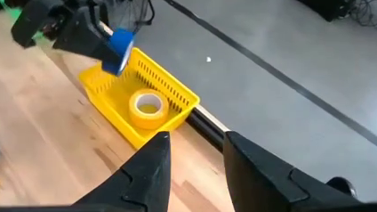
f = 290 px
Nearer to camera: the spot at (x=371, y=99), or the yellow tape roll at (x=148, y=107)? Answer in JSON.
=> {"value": "yellow tape roll at (x=148, y=107)"}
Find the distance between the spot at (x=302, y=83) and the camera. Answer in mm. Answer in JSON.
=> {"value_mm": 1956}
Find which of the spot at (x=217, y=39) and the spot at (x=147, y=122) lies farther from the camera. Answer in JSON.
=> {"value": "spot at (x=217, y=39)"}
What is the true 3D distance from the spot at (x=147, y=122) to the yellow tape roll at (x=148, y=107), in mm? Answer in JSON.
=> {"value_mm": 39}
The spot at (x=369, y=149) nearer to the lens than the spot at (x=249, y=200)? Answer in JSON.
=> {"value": false}
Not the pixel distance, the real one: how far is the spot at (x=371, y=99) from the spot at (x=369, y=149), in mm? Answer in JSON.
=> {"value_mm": 457}
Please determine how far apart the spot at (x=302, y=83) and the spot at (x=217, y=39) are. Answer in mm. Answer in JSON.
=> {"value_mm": 667}
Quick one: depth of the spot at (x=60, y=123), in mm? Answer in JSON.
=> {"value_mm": 419}
